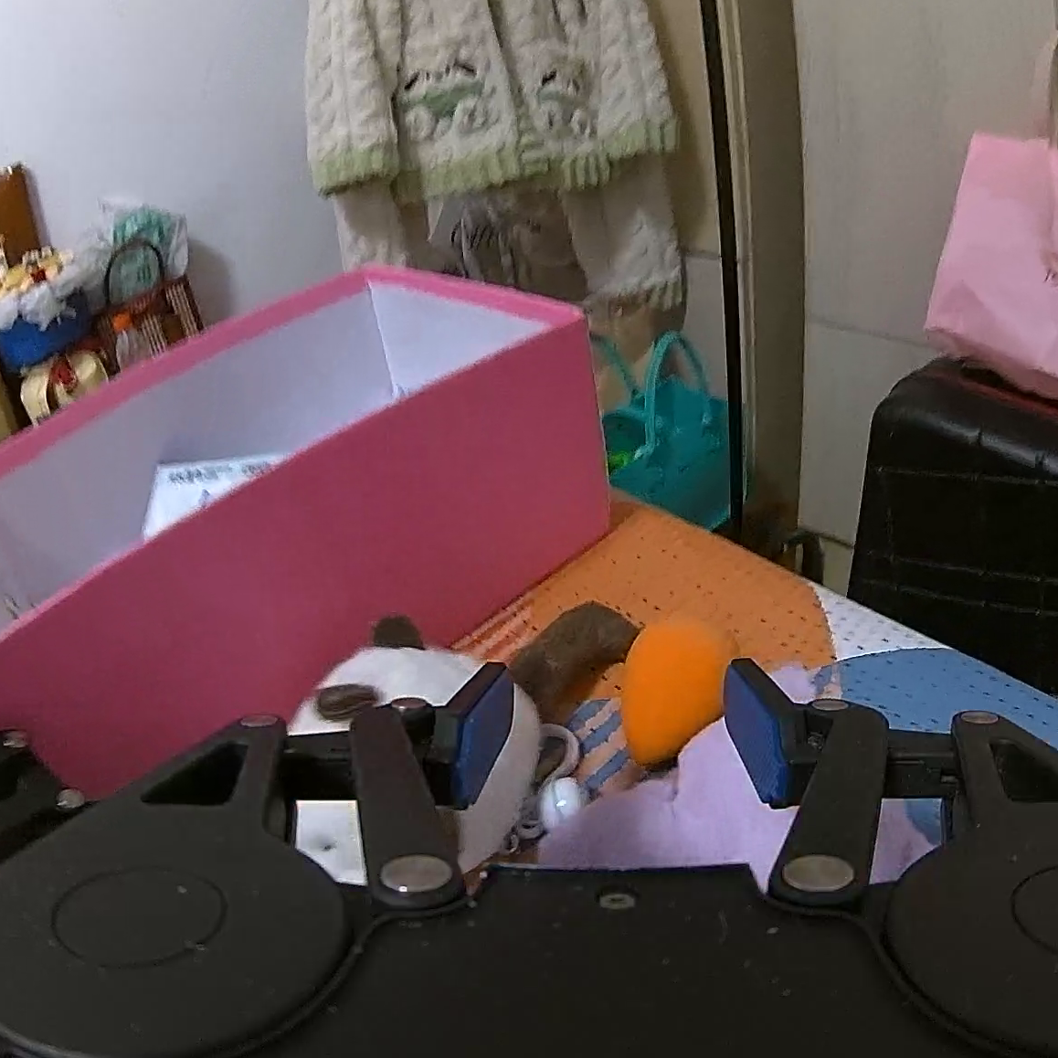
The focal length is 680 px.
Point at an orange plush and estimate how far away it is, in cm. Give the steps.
Position in the image: (679, 659)
Edge pixels: (654, 764), (690, 618)
Apparent span = sqrt((690 - 654)^2 + (764 - 618)^2) = 150 px
Physical span ≈ 5.0 cm
Distance from the camera = focal length * physical span / apparent span = 680 * 5.0 / 150 = 22.7 cm
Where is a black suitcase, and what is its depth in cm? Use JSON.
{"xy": [1014, 519], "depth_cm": 62.7}
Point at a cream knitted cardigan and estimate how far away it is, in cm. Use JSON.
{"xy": [450, 78], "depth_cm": 76.5}
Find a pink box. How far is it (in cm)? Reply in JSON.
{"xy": [430, 416], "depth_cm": 22.7}
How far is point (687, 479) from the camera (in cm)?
102.0
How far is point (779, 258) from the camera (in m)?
1.112
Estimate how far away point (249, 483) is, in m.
0.186
